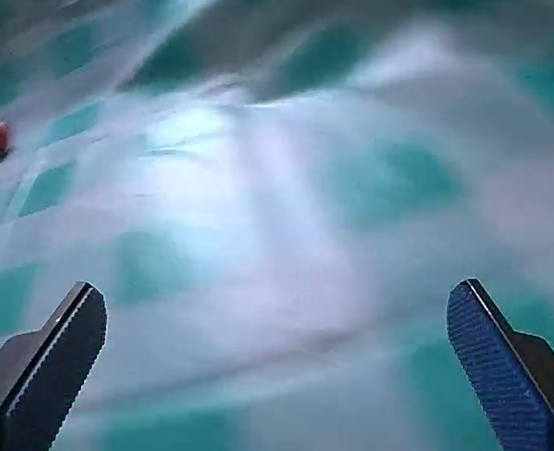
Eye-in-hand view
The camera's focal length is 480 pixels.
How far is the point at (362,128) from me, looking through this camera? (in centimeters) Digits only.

25.7

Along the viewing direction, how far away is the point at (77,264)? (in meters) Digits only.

0.245

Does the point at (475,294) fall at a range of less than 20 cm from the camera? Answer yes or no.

yes

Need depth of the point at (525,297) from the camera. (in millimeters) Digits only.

152

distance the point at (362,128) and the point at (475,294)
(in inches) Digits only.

6.7

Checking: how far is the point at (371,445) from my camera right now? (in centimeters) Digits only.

13.4

